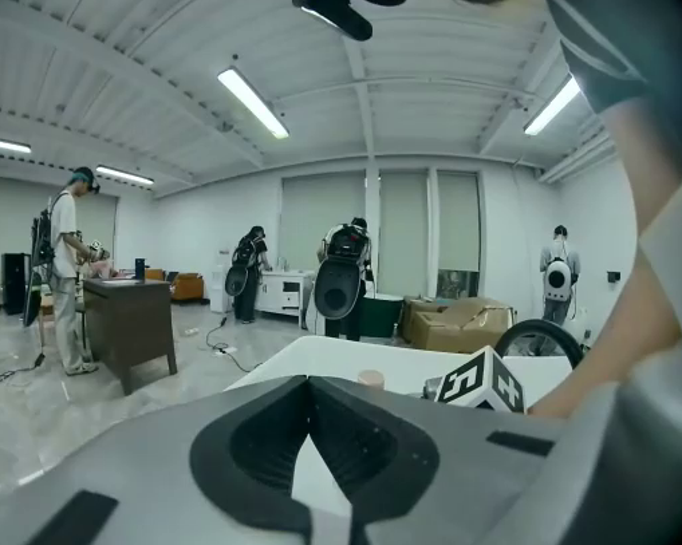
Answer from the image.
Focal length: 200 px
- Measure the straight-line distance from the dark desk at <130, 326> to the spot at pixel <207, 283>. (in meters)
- Approximately 3.53 m.
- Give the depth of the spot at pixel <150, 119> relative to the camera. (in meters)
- Its depth is about 1.66 m.
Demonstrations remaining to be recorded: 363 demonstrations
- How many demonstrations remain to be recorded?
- There are 363 demonstrations remaining to be recorded.
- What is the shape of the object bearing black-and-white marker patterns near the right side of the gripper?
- The object bearing the marker patterns is shaped like a cube.
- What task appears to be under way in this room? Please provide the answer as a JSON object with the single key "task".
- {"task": "Several people wearing backpack-like equipment appear to be working at separate stations, possibly collecting manipulation data; the exact task is unclear."}
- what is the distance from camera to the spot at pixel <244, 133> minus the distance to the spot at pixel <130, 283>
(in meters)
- About 1.59 m further away.
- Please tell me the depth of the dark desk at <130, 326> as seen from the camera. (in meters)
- It's roughly 0.87 m from the lens.
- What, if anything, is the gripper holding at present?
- The gripper does not appear to be holding any object.
